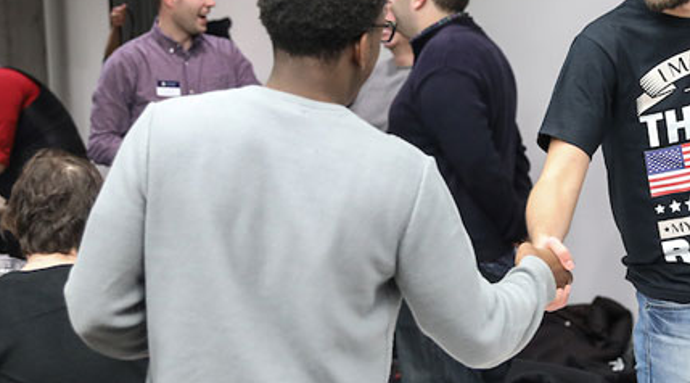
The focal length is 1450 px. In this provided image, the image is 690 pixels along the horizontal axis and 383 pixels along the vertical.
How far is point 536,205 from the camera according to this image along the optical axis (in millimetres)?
2573

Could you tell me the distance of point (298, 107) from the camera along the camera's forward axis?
69.5 inches

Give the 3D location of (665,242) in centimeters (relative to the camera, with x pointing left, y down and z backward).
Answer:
(-62, 10, -277)

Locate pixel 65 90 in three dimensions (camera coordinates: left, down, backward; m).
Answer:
(2.25, -0.81, -11.81)

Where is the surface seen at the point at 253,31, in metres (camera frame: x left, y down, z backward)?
(0.53, -0.92, -8.39)

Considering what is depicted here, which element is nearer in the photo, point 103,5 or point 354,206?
point 354,206

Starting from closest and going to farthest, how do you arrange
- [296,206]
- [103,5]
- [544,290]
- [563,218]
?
[296,206] → [544,290] → [563,218] → [103,5]

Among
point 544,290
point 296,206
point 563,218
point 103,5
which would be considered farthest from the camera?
point 103,5

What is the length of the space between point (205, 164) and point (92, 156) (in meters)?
3.63

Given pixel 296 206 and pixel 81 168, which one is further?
pixel 81 168

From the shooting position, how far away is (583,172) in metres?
2.67

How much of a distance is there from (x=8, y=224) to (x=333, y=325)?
1101 mm

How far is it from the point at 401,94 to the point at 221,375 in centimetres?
284

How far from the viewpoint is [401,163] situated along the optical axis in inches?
69.2

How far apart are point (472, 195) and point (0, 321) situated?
2.19 meters

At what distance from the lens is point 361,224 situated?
1.73 m

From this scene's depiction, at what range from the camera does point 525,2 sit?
5.86 meters

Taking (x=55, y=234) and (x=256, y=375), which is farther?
(x=55, y=234)

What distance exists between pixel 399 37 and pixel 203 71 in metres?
0.97

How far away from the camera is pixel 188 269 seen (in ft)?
5.69

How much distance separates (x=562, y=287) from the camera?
2.26 m

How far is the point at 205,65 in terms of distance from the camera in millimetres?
5626

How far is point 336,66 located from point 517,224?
2.76 metres
